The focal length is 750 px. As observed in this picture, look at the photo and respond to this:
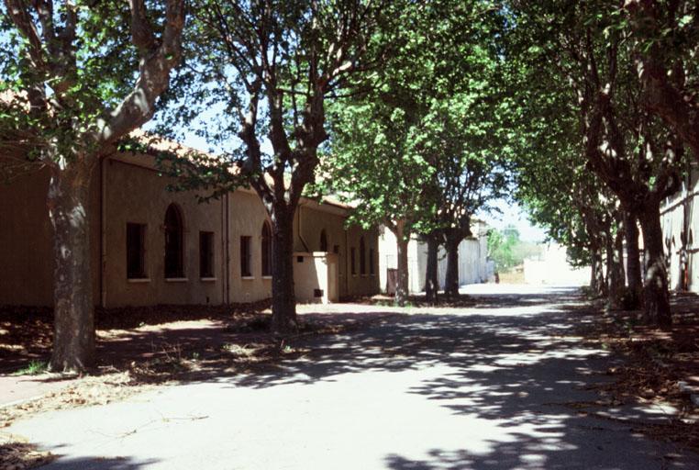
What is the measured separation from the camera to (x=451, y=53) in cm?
1638

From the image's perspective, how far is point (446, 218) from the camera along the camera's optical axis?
33000 millimetres

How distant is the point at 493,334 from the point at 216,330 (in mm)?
6560

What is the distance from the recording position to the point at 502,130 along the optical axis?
24141 mm

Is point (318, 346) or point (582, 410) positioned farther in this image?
point (318, 346)

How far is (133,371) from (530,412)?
5.97 metres

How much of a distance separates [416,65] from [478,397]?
10561mm

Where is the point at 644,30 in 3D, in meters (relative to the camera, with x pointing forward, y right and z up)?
(7.93, 3.11, 2.15)

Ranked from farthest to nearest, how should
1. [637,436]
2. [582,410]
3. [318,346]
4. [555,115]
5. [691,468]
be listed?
[555,115]
[318,346]
[582,410]
[637,436]
[691,468]

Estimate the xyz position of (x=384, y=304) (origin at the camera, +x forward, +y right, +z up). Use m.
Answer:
(31.61, 1.49, -2.91)

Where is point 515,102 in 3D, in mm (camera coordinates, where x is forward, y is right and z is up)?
(18141, 3998, 3201)

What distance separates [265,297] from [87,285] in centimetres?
1938

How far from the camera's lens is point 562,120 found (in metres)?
18.6

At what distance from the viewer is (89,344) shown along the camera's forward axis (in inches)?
423

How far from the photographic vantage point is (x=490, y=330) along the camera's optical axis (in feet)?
60.9

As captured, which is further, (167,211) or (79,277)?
(167,211)

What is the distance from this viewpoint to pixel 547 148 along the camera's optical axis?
804 inches

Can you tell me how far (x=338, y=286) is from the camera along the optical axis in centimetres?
3272

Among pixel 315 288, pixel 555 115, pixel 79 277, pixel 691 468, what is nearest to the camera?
pixel 691 468

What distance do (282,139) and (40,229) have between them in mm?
6038

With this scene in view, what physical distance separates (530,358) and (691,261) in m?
24.9

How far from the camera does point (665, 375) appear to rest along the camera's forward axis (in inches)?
371
